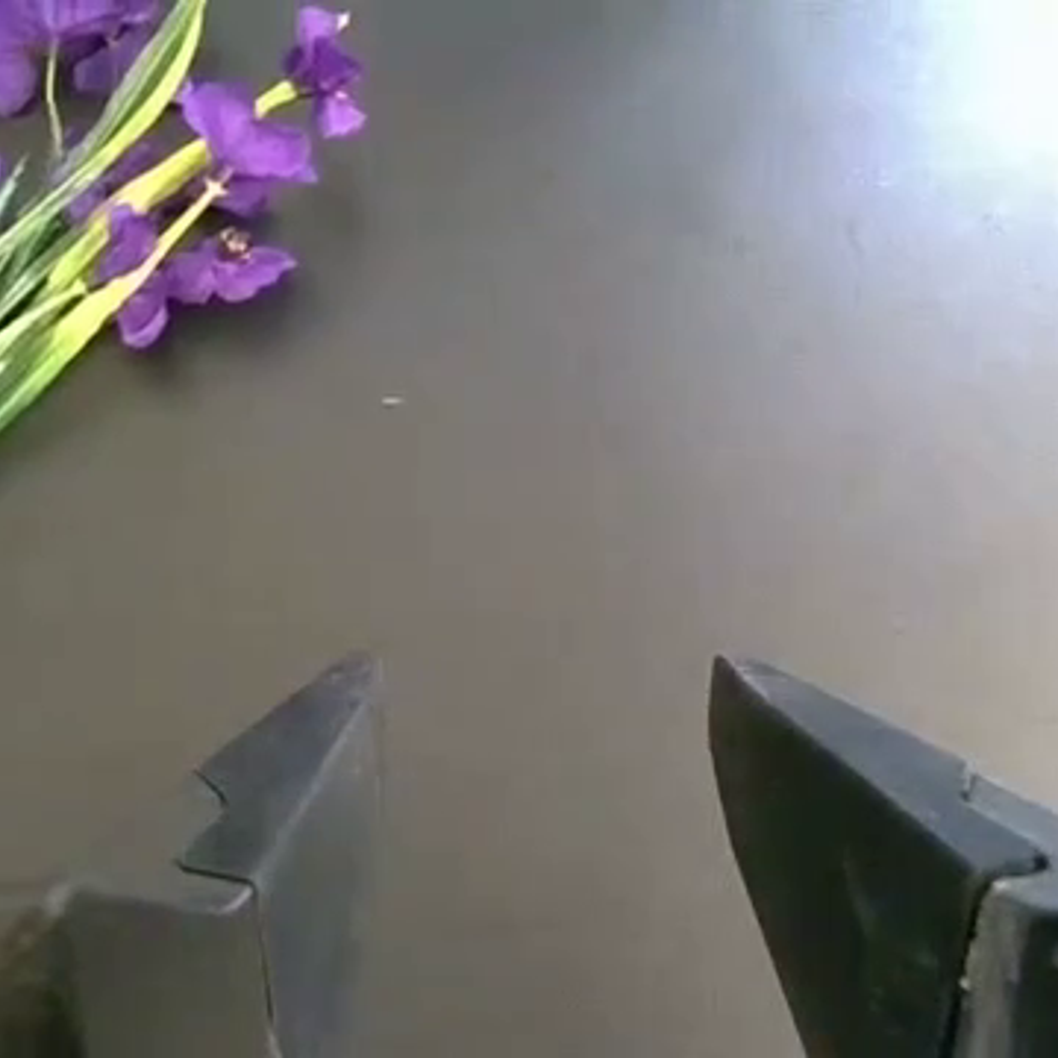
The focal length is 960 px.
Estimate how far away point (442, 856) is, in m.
0.209
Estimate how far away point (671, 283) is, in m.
0.280
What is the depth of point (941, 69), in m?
0.331
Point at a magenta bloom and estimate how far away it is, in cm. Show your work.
Position in the image: (265, 148)
Edge pixels: (183, 93), (305, 180)
Apparent span = √((305 − 183)² + (180 − 93)²) = 150 px
True span ≈ 3.5 cm
Distance from the camera = focal length × true span ÷ apparent span = 960 × 3.5 ÷ 150 = 22.4 cm
